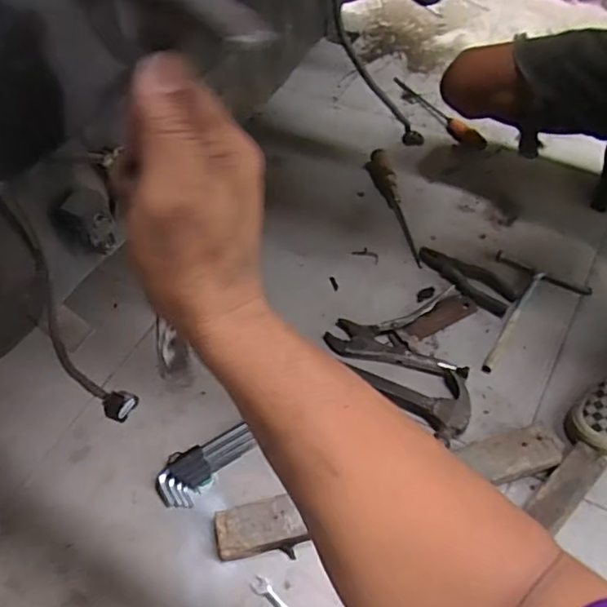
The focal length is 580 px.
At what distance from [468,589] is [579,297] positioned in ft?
2.448

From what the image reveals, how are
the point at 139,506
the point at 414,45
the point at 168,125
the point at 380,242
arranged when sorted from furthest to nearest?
the point at 414,45 > the point at 380,242 > the point at 139,506 > the point at 168,125

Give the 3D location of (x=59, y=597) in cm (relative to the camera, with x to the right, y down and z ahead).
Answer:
(-30.9, 37.3, 72.9)

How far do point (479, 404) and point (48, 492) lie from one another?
62.6 centimetres

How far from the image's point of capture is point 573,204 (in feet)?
3.336

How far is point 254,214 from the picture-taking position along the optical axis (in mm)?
272

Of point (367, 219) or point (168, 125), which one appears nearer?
point (168, 125)

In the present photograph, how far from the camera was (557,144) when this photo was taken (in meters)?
1.099

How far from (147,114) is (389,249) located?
78.9 centimetres

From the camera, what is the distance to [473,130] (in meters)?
1.100

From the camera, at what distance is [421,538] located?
259 mm

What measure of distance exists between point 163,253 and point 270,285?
72.9 centimetres

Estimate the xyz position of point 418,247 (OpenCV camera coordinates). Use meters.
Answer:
(0.196, -0.096, 0.983)

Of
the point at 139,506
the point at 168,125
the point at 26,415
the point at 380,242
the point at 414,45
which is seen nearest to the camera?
the point at 168,125

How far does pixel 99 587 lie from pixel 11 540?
0.148 metres

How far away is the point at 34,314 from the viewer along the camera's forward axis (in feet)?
1.612

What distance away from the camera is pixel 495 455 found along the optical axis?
74.8 centimetres

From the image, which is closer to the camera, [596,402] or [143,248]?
[143,248]

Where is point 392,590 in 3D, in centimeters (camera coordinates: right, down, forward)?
(4.1, 13.2, 26.4)

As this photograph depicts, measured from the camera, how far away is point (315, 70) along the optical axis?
1.283 m

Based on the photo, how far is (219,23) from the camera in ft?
1.848

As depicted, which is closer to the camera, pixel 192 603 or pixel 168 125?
pixel 168 125

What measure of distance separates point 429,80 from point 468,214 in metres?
0.393
